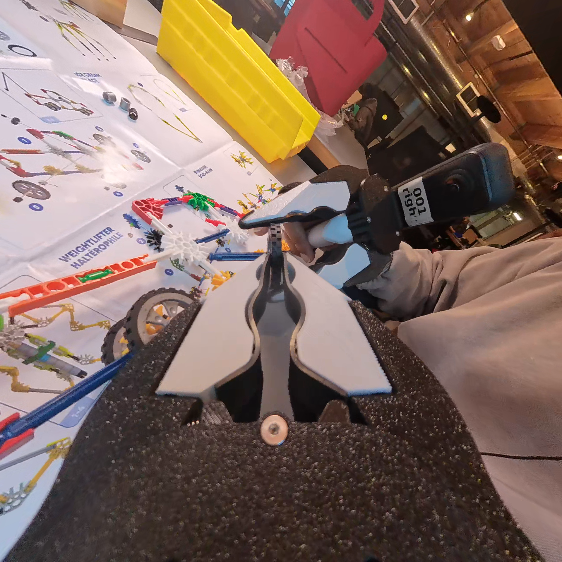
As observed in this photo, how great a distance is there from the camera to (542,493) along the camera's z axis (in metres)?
0.14

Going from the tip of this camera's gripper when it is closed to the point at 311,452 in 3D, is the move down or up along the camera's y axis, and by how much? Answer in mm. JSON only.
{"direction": "down", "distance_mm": 50}

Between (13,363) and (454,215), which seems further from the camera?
(454,215)

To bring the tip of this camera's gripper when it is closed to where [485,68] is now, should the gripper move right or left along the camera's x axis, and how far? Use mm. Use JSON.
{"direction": "right", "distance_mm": 4075}

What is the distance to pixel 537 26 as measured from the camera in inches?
100.53

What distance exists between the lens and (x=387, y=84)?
196.28 inches

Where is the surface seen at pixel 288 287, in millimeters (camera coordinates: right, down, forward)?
(3, 3, 107)

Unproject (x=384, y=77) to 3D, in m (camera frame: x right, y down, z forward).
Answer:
(2.171, -4.272, 4.948)

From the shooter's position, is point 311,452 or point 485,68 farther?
point 485,68

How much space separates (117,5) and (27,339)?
51.4 cm

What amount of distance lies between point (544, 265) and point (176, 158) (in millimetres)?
437

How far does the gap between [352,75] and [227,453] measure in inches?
43.52

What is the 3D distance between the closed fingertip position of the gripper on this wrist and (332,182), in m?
0.09

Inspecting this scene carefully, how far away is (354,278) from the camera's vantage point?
0.20 metres

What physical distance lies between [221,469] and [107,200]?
21.9 centimetres

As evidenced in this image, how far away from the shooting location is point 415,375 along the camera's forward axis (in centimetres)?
6.8

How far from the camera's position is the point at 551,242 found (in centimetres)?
27.7

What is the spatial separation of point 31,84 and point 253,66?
11.66 inches

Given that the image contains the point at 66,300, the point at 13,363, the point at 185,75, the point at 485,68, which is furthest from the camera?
the point at 485,68

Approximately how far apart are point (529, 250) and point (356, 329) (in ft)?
1.14

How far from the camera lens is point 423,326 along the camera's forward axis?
278 mm

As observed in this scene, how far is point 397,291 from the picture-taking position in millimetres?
363

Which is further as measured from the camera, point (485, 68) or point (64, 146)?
point (485, 68)

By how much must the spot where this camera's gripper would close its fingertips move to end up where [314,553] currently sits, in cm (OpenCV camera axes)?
(0.5, 5.7, -11.5)

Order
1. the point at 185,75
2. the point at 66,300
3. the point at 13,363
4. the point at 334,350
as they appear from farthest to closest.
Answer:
1. the point at 185,75
2. the point at 66,300
3. the point at 13,363
4. the point at 334,350

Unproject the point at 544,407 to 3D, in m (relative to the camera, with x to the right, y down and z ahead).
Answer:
(0.187, 0.090, 0.167)

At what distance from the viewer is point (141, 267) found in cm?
15.9
